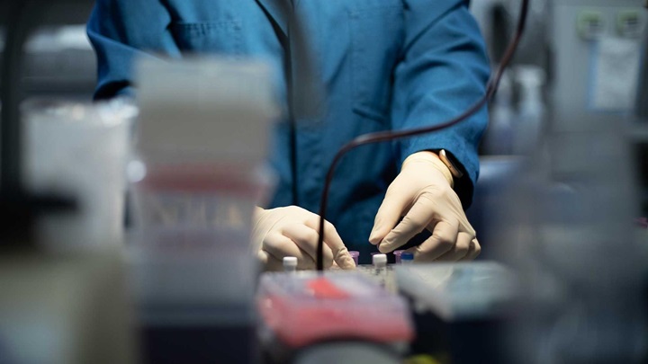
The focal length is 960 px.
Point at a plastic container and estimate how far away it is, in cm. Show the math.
Location: (331, 309)
Edge pixels: (257, 302), (409, 318)
Size in the image = sqrt((409 - 257)^2 + (318 - 302)^2) = 153 px
Actual size: about 10.9 cm
Depth = focal length * actual size / size in the image = 960 * 10.9 / 153 = 68.4 cm
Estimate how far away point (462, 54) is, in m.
1.465
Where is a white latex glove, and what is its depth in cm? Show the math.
Location: (424, 213)
Edge pixels: (403, 162), (451, 261)
Size in the image = sqrt((451 - 403)^2 + (261 - 162)^2) = 110 px
Actual size: about 13.1 cm
Depth = focal length * actual size / size in the image = 960 * 13.1 / 110 = 114.3 cm
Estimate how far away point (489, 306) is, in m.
0.697
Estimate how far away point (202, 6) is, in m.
1.435
